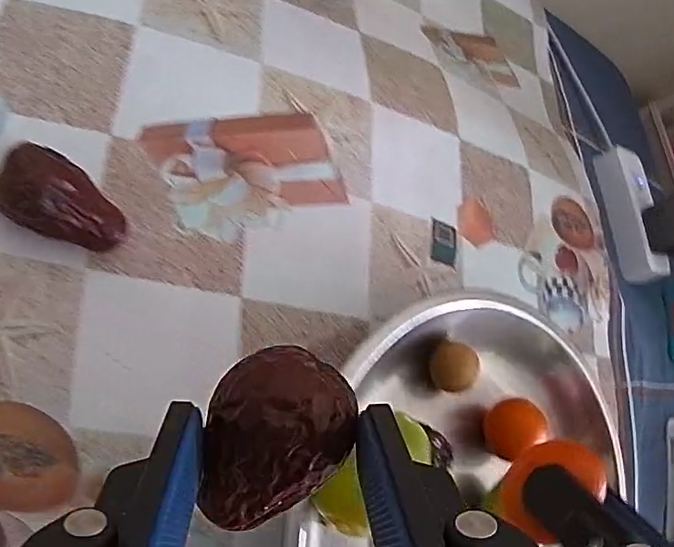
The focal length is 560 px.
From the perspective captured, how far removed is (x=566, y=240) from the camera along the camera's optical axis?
0.374m

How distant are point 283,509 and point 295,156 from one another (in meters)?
0.185

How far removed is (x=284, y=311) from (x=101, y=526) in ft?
0.576

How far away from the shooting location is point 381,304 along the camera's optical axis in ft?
0.910

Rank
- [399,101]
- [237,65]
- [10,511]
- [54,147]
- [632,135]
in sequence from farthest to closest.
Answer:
[632,135]
[399,101]
[237,65]
[54,147]
[10,511]

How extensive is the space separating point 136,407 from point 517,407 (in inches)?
7.34

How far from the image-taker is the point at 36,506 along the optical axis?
16.5 cm

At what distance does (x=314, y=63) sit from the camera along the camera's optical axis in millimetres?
294

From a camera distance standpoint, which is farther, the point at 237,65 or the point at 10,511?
the point at 237,65

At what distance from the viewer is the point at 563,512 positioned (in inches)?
5.24

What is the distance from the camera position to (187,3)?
0.261 metres

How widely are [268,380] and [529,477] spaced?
85 mm

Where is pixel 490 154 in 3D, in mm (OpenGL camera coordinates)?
(101, 77, -352)

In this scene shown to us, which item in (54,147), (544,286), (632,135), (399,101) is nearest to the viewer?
(54,147)

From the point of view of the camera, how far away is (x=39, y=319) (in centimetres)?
18.7

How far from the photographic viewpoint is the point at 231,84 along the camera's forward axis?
10.21 inches

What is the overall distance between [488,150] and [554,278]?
0.313ft

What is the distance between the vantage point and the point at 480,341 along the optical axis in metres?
0.288

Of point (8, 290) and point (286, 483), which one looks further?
point (8, 290)

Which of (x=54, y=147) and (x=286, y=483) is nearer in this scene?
(x=286, y=483)

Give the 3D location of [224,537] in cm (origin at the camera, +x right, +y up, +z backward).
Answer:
(-4.2, -10.4, -19.9)

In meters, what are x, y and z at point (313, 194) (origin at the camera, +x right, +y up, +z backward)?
(-0.011, 0.038, -0.269)

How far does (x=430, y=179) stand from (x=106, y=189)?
0.180m
